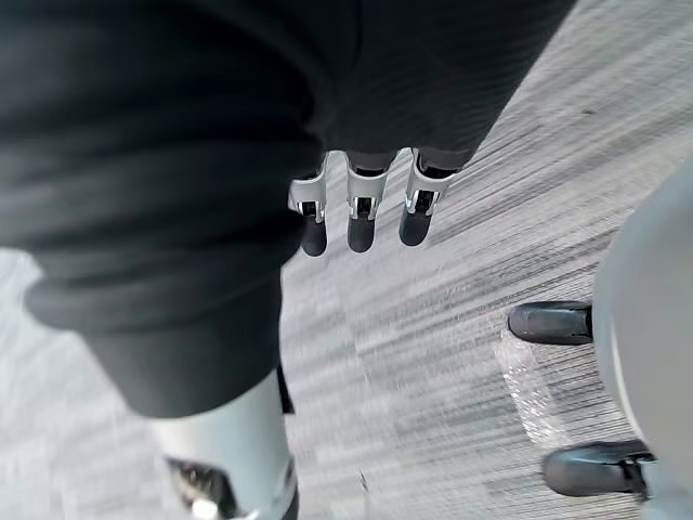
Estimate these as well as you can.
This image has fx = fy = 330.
Input: Which is further off, the point at (204, 178) or the point at (339, 352)? Use a full sentence.
Output: Of the point at (204, 178) and the point at (339, 352), the one sitting further away is the point at (339, 352).
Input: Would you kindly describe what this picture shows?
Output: The picture looks down at a streaky floor, with robotic fingers with dark tips at the top centre and right, and a thick dark sleeve-like covering over a white part on the left.
Input: What's the distance from my viewpoint to the point at (452, 211)? Use a full sentence.
Output: The z-distance from the camera to the point at (452, 211) is 0.614 m.
Input: The point at (339, 352) and the carpet near (410, 411): distance? Use a full sentence.
Output: Going straight from the point at (339, 352) to the carpet near (410, 411) covers 0.186 m.
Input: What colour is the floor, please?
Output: The floor is grey.
Input: What's the range from the camera to the carpet near (410, 411)? Use a full sentence.
Output: The distance between the lens and the carpet near (410, 411) is 0.630 m.
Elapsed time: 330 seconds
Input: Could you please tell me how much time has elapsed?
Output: 330 seconds
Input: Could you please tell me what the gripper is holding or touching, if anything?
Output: The gripper doesn't appear to be holding anything.
